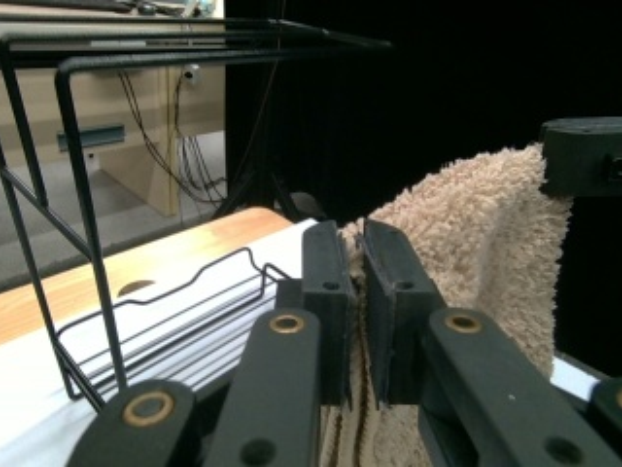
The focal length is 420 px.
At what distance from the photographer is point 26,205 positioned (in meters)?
1.658

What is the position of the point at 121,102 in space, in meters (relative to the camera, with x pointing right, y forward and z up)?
(-0.636, 1.404, 0.440)

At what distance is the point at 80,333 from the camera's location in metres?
0.373

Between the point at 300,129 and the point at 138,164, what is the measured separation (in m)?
0.724

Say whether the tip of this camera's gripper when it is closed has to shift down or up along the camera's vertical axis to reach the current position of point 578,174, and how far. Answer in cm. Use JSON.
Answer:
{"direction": "up", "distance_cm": 2.8}

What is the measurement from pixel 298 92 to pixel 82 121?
70.4cm

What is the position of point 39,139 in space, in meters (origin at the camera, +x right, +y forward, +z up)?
(-0.824, 1.265, 0.286)

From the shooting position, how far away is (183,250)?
0.532 m

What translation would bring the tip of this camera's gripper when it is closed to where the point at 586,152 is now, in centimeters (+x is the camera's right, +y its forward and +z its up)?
(8.6, 3.2, 3.5)

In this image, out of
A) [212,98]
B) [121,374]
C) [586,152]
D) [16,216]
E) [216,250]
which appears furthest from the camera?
[212,98]

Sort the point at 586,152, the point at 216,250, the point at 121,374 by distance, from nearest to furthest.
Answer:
the point at 586,152 → the point at 121,374 → the point at 216,250

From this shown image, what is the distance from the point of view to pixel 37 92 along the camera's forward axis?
1.208m

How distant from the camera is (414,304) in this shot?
66 millimetres

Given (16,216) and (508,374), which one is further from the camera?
(16,216)

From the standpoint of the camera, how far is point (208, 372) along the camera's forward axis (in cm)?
35.7

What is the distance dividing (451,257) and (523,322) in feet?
0.201

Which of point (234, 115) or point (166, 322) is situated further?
point (234, 115)

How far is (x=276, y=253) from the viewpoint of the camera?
525mm

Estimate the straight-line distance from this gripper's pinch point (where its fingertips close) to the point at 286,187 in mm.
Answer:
1457

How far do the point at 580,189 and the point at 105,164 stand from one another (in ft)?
6.941

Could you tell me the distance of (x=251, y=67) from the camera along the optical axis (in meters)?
1.337

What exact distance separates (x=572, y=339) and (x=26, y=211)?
1917mm

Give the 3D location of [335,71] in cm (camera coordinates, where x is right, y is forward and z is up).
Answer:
(7.9, 138.9, 53.5)

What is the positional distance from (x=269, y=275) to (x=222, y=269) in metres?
0.055

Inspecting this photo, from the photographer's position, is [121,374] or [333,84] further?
[333,84]

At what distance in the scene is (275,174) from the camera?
1460 mm

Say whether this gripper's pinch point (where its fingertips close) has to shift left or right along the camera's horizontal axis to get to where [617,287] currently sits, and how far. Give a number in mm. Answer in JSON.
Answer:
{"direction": "right", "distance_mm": 721}
